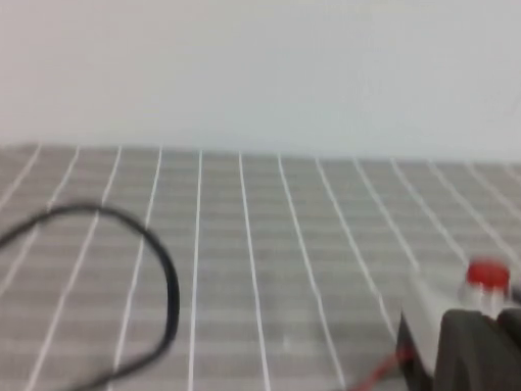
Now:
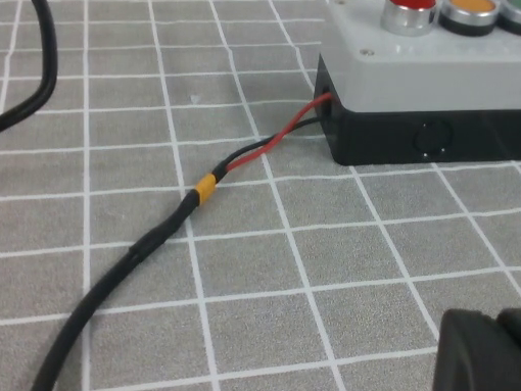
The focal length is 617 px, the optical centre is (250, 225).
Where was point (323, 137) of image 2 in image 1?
[405, 389]
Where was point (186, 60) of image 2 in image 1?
[280, 304]
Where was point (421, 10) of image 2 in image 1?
[495, 289]
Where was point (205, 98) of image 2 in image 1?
[296, 338]
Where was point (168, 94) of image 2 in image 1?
[263, 337]
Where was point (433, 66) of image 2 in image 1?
hidden
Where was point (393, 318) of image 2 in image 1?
out of view
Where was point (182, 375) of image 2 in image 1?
out of view
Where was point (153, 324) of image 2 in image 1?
out of view
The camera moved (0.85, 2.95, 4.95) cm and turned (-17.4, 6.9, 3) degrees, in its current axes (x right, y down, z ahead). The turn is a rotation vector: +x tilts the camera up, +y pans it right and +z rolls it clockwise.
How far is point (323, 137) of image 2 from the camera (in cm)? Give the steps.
In image 1: (405, 389)
Lens distortion: small
With the camera's turn undone = (405, 389) rotated by (17.4, -6.9, -3) degrees = (327, 190)
Shift in y = 190 - 137 = 53 px
Pixels from centre = 190 - 225 = -35 px
Depth = (focal length × move down - pixels from centre × move ahead) / shift = (617 × 2.95 - (-35) × 4.95) / 53 = (1820.15 - (-173.25)) / 53 = 1993.4 / 53 = 37.6 cm
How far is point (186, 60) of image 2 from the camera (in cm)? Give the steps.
In image 1: (280, 304)
Lens distortion: small
With the camera's turn undone = (280, 304) rotated by (17.4, -6.9, -3) degrees = (204, 115)
Shift in y = 115 - 60 = 55 px
Pixels from centre = 115 - 225 = -110 px
Depth = (focal length × move down - pixels from centre × move ahead) / shift = (617 × 2.95 - (-110) × 4.95) / 55 = (1820.15 - (-544.5)) / 55 = 2364.65 / 55 = 43.0 cm
